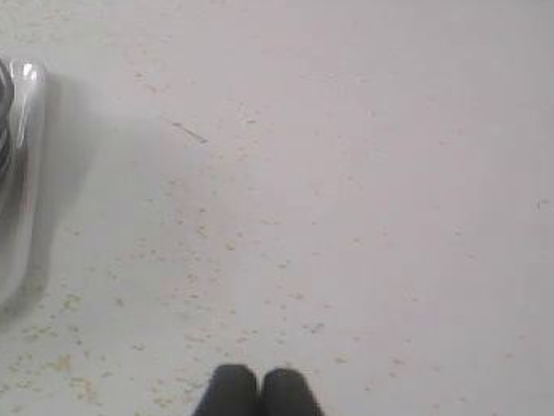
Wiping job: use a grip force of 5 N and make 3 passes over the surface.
(1) Camera distance of point (522,115)? Answer in a sentence.
Solution: It's about 52.2 centimeters away.
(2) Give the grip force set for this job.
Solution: The grip force is set to 5 N.
(3) Estimate depth: the tray located at (13,251). Answer in a sentence.
Solution: The tray located at (13,251) sits about 37.9 centimeters away.
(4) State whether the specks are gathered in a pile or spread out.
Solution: Spread out
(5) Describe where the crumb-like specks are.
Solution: The specks are scattered on the pale, flat surface.
(6) Give me the depth of point (478,160). Tell me briefly.
Solution: Depth: 47.4 centimeters.
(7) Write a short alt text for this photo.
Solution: A pale surface littered with small brownish bits, with a clear-edged container at the left and dark gripper tips at the bottom.
